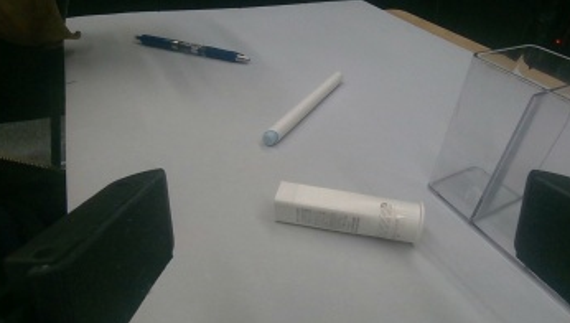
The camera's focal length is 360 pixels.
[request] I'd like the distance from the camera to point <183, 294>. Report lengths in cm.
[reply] Roughly 18.6 cm from the viewpoint.
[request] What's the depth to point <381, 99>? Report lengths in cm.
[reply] The camera is 36.7 cm from point <381, 99>.
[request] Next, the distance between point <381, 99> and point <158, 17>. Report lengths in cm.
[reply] That's roughly 35.8 cm.
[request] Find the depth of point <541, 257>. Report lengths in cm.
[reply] Close to 7.7 cm.
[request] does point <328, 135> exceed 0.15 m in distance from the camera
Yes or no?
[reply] Yes
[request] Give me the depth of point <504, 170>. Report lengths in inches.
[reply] It's 7.8 in away.
